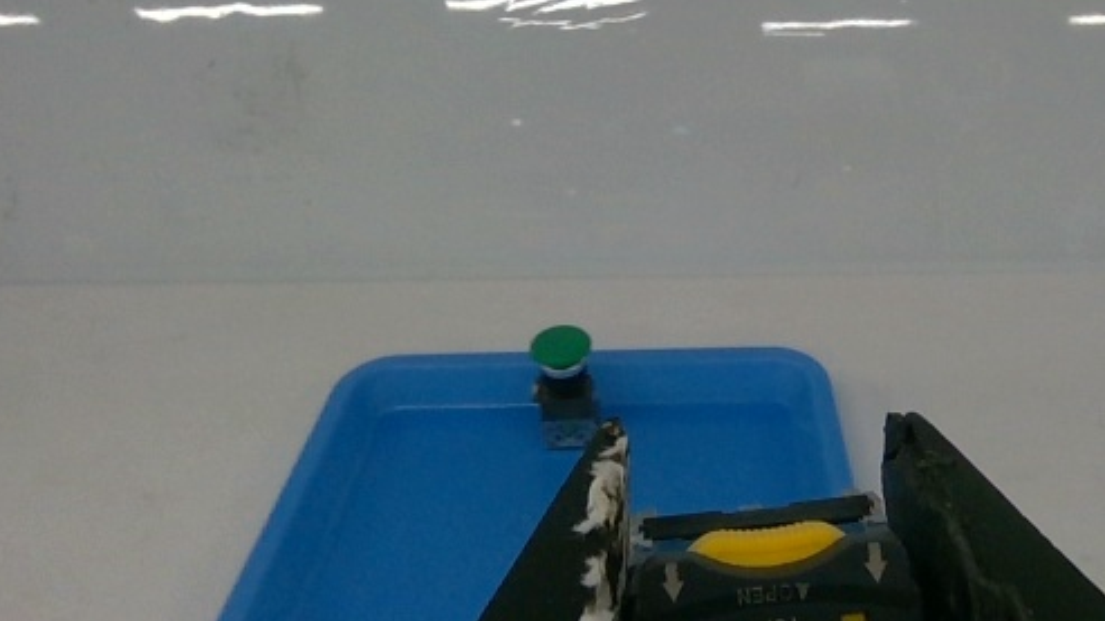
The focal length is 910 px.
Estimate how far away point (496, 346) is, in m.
0.679
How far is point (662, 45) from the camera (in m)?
0.738
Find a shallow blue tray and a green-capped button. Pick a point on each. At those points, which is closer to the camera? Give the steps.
Shallow blue tray: pixel (397, 588), depth ~ 48.9 cm
Green-capped button: pixel (556, 348), depth ~ 54.5 cm
Comparison: 48.9 < 54.5
Answer: shallow blue tray
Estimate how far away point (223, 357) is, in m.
0.679
